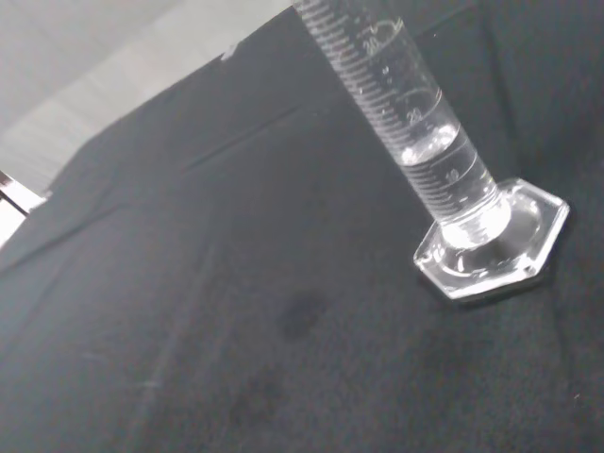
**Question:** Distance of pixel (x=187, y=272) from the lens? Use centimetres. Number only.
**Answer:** 38.5

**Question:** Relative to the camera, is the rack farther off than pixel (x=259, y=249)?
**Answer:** rack not visible

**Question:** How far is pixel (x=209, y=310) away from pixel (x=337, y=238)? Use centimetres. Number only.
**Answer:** 8.7

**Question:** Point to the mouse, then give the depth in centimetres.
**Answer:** no mouse visible

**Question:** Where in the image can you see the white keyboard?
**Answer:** not in the image

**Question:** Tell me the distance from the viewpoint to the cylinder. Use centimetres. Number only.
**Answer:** 20.0

